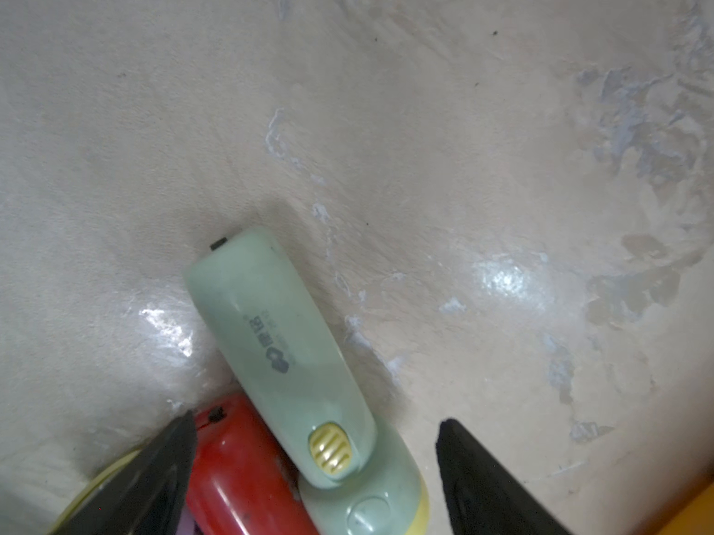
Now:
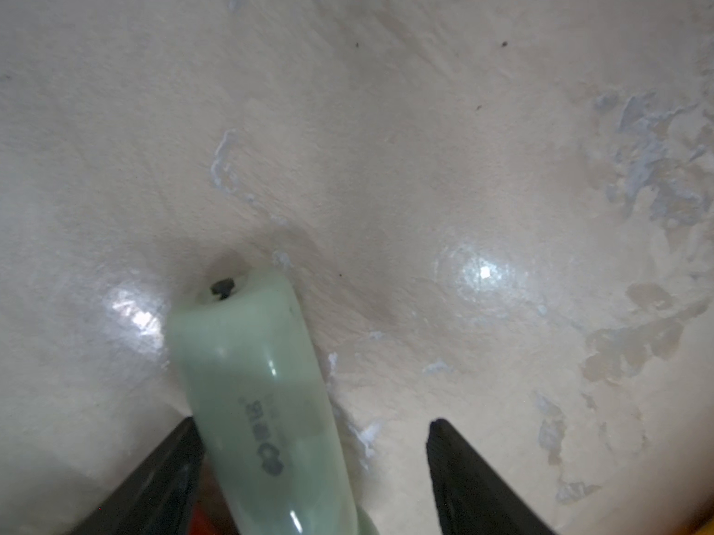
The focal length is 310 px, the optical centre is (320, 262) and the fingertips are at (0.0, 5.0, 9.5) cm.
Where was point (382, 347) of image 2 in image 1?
[404, 287]
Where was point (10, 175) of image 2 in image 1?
[122, 146]
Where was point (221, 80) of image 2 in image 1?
[273, 70]
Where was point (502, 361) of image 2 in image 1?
[510, 303]
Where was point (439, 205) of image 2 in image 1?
[447, 165]
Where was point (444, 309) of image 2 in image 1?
[456, 254]
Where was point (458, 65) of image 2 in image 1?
[457, 51]
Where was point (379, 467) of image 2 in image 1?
[404, 395]
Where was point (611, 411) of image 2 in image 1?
[617, 353]
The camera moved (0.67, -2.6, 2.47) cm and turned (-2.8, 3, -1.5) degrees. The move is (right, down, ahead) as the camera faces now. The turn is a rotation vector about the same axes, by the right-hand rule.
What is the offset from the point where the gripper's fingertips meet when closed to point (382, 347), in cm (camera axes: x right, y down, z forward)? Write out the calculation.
Match in image 1: (404, 287)
Lens distortion: small
With the camera's turn undone = (404, 287) rotated by (2.8, -3, 1.5) degrees = (386, 274)
Disparity in y = 274 - 347 = -73 px
Pixels from centre = 274 - 262 = 12 px
Depth = (focal length · move down - pixels from centre · move ahead) / disparity = (310 · (-2.6) - 12 · 2.47) / (-73) = (-806 - 29.64) / (-73) = -835.64 / (-73) = 11.4 cm
Right of the camera ≈ 2.3 cm
Down from the camera ≈ 3.0 cm
Offset = (right, down, depth) - fingertips = (2.3, 3.0, 11.4) - (0.0, 5.0, 9.5) = (2.3, -2.0, 1.9) cm
Between the fingers? no
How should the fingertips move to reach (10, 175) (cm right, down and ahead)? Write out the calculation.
Match in image 1: (122, 146)
Lens distortion: small
With the camera's turn undone = (122, 146) rotated by (2.8, -3, 1.5) degrees = (97, 118)
Disparity in x = 97 - 10 = 87 px
Pixels from centre = 97 - 320 = -223 px
Depth = (focal length · move right - pixels from centre · move ahead) / disparity = (310 · 0.67 - (-223) · 2.47) / 87 = (207.7 - (-550.81)) / 87 = 758.51 / 87 = 8.7 cm
Right of the camera = (x - centre x) · depth / focal length = (10 - 320) · 8.7 / 310 = -8.7 cm
Down from the camera = (y - centre y) · depth / focal length = (175 - 262) · 8.7 / 310 = -2.4 cm
Offset = (right, down, depth) - fingertips = (-8.7, -2.4, 8.7) - (0.0, 5.0, 9.5) = (-8.7, -7.4, -0.8) cm
Between the fingers? no
